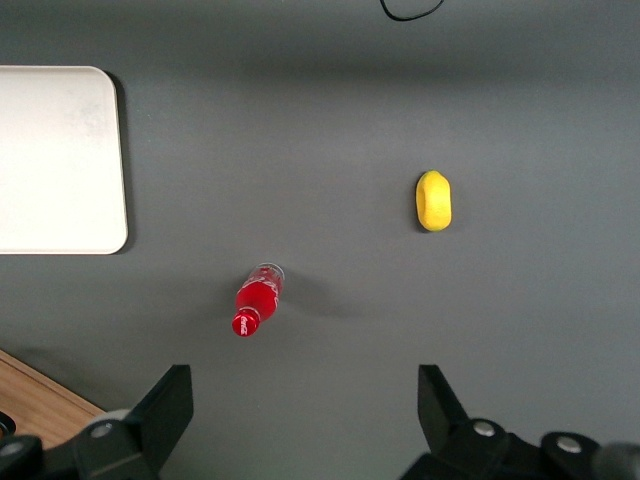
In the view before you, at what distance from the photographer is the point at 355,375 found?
62.6 centimetres

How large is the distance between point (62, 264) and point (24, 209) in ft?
0.320

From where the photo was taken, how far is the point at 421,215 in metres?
0.555

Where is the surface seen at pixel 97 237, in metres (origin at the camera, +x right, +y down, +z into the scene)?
(-0.346, -0.004, 0.583)

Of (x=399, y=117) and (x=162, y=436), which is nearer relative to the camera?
(x=162, y=436)

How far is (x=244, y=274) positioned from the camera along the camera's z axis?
1.957 feet

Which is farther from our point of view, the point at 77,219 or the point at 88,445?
the point at 77,219

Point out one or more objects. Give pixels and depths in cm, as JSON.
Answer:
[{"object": "cabinet", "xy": [40, 402], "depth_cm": 57.8}, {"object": "red bottle", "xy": [257, 301], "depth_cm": 45.5}, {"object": "white tray", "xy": [60, 160], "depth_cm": 56.4}, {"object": "yellow lemon", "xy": [434, 200], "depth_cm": 53.1}]

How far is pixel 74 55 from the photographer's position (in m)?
0.540

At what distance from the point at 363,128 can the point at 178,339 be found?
0.437 metres

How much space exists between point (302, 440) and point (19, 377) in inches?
18.01

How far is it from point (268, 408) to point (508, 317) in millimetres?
417

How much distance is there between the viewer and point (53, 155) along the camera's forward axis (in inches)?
22.17

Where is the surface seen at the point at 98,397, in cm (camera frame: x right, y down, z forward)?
(-37.4, 26.0, 63.1)

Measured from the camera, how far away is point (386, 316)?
2.002 feet

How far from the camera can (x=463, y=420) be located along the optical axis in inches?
4.08

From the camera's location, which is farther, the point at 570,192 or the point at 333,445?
the point at 333,445

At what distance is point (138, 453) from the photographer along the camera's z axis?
0.267 feet
